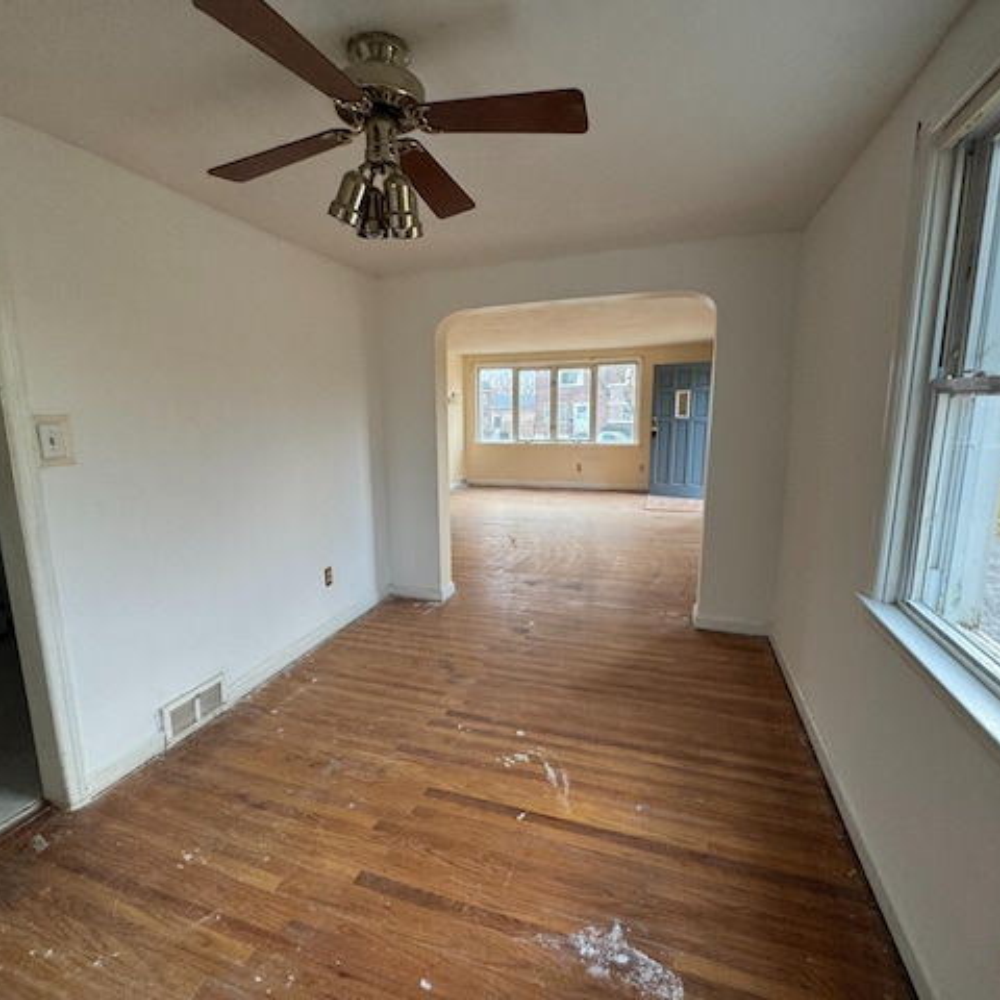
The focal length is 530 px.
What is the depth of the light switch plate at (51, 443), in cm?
166.9
